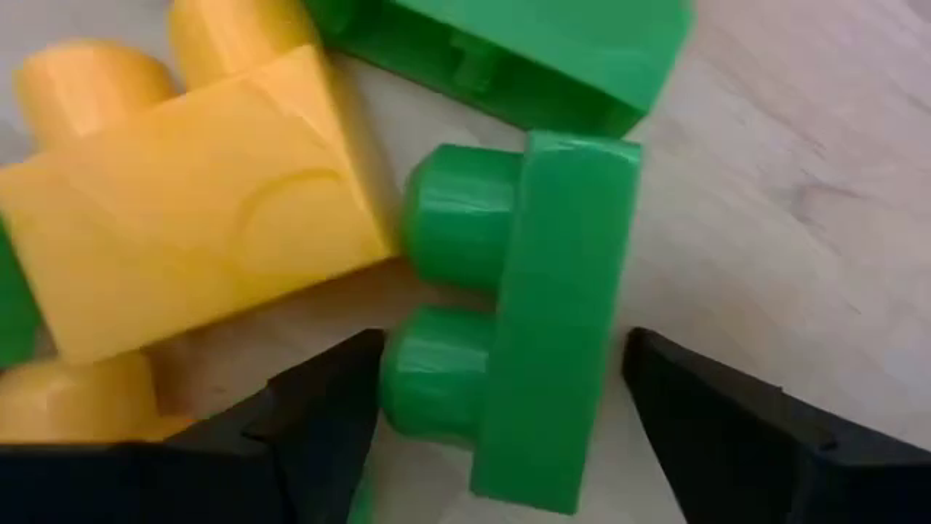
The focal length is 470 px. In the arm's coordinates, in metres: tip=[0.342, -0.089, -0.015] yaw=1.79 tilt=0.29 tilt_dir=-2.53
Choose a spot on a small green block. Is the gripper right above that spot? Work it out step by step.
Small green block: at (525, 320)
Spot straight below the gripper: (510, 344)
Offset right in the picture ≈ 0.002 m
Offset up in the picture ≈ 0.011 m
Picture right, in the arm's axes = (cos(yaw), sin(yaw)) = (cos(1.79), sin(1.79)) = (-0.217, 0.976)
Picture up, in the arm's axes = (-sin(yaw), cos(yaw)) = (-0.976, -0.217)
Move = offset right * picture right + offset up * picture up = 0.002 * (-0.217, 0.976) + 0.011 * (-0.976, -0.217) = (-0.011, 0.000) m
Goal = tip + move = (0.342, -0.089) + (-0.011, 0.000) = (0.331, -0.089) m
Distance to move = sqrt((-0.011)^2 + 0.000^2) = 0.011 m
Lined up (within 0.02 m)? 0.011 < 0.02, so yes
